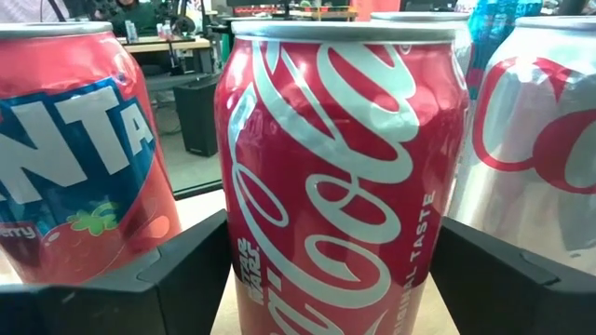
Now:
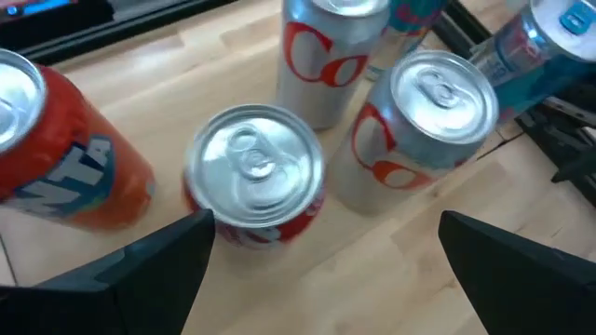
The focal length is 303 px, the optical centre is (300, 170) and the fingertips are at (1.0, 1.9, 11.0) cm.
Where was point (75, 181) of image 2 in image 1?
[88, 142]
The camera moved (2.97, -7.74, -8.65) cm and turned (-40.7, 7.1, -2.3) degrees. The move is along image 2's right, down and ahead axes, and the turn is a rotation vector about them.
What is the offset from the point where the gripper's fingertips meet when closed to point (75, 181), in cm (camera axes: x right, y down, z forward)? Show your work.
Match in image 1: (88, 142)
Lens distortion: small
Without the rotation = (88, 142) rotated by (40.7, -7.1, 2.3) degrees = (-96, -192)
Shift in y = -192 - 181 = -373 px
Pixels from centre = -192 - 170 = -362 px
Depth = (focal length * move down - pixels from centre * move ahead) / shift = (303 * (-7.74) - (-362) * (-8.65)) / (-373) = (-2345.22 - 3131.3) / (-373) = -5476.52 / (-373) = 14.7 cm
Right of the camera ≈ -11.1 cm
Down from the camera ≈ 0.6 cm
Offset = (right, down, depth) - fingertips = (-11.1, 0.6, 14.7) - (1.0, 1.9, 11.0) = (-12.1, -1.3, 3.7) cm
Is that point where the fingertips would close? no
